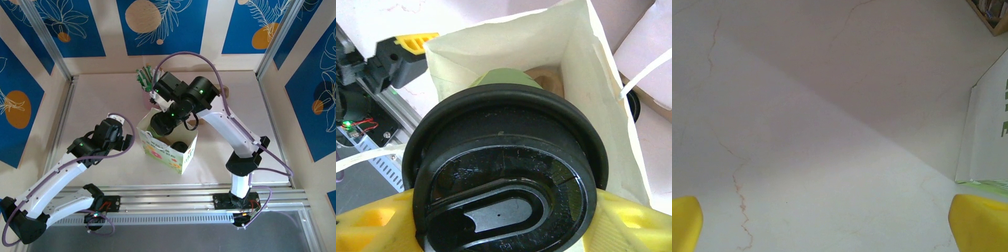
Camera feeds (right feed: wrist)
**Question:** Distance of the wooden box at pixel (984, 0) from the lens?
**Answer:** about 27.9 cm

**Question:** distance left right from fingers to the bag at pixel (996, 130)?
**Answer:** 12.8 cm to the right

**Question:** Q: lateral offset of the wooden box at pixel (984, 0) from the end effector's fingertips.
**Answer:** 18.3 cm to the right

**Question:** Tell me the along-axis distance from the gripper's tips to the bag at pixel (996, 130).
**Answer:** about 9.1 cm

